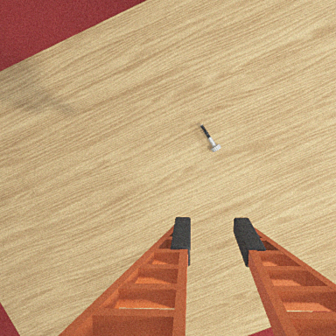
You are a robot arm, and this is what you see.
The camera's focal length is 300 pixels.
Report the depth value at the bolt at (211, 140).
Approximately 348 millimetres.

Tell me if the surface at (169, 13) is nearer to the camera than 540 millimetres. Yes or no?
Yes.

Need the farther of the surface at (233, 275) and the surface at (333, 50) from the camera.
The surface at (233, 275).

